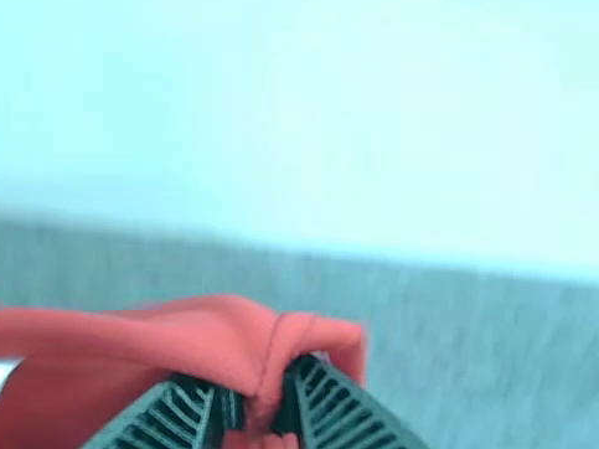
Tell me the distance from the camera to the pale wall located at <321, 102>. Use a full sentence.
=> In camera coordinates, the pale wall located at <321, 102> has a depth of 35.0 cm.
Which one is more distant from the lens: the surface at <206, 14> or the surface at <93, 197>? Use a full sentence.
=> Comparing how far the surface at <206, 14> and the surface at <93, 197> are from the camera, the farther is the surface at <93, 197>.
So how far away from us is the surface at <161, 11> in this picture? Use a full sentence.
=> The image puts the surface at <161, 11> at a depth of 32.7 cm.
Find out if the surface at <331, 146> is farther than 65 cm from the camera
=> no
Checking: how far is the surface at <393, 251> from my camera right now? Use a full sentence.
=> The depth of the surface at <393, 251> is 42.2 cm.
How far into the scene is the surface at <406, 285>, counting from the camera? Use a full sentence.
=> By my estimate, the surface at <406, 285> is 40.6 cm from the camera.
